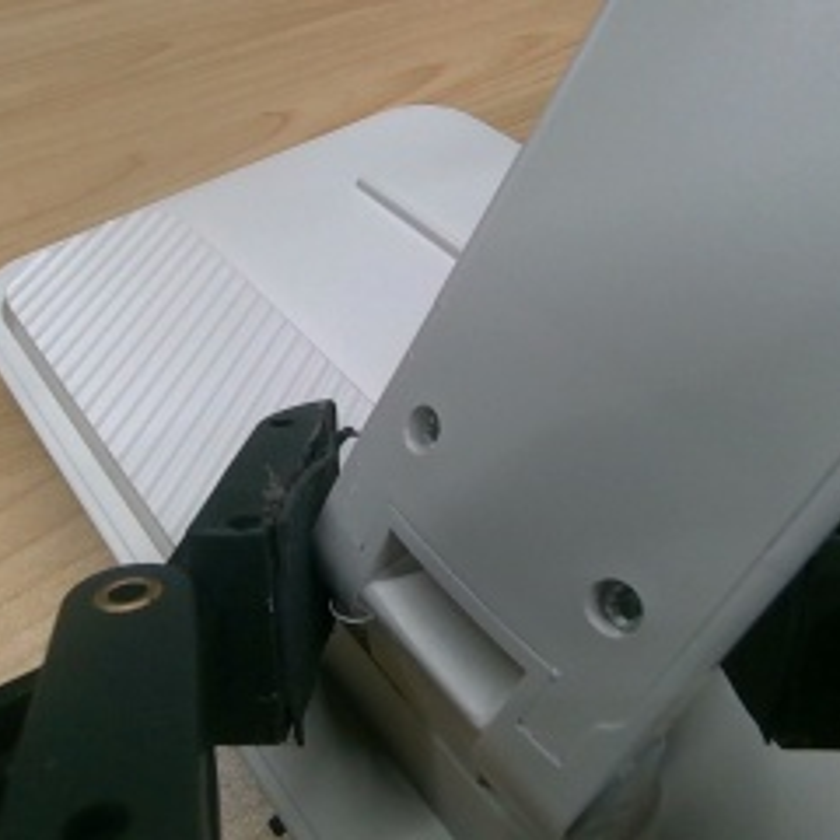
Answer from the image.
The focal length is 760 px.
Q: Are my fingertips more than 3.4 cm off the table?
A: no
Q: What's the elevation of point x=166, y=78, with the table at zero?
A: 0.0 cm
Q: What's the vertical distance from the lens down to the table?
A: 11.4 cm
